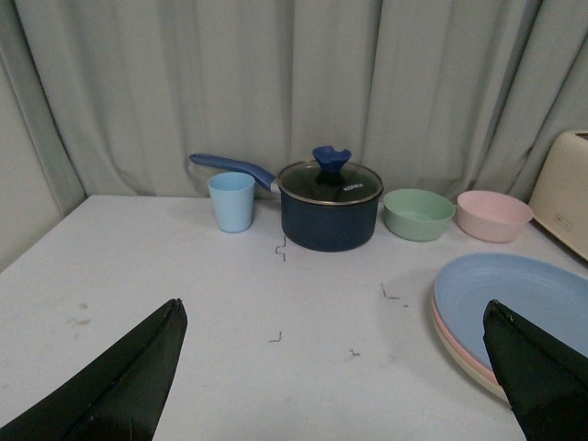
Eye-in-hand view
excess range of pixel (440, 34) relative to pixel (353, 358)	0.123 meters
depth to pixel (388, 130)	0.615 meters
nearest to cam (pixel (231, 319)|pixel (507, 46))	pixel (231, 319)
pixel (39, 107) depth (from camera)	0.585 meters
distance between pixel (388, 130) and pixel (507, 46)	0.205 meters
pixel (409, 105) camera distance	0.587 meters
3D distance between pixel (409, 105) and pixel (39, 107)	0.596 meters
